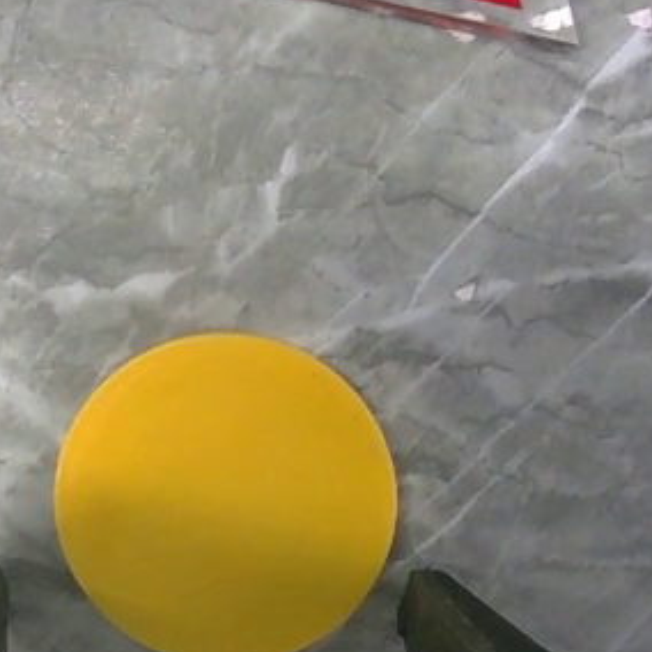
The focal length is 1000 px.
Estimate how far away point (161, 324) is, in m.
0.145
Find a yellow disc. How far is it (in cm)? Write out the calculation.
Pixel: (223, 494)
Opposite edges: (56, 499), (396, 499)
Span in the image = 396 - 56 = 340 px
Physical span ≈ 5.0 cm
Depth = focal length · physical span / span in the image = 1000 · 5.0 / 340 = 14.7 cm
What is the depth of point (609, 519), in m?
0.150
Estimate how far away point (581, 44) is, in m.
0.135
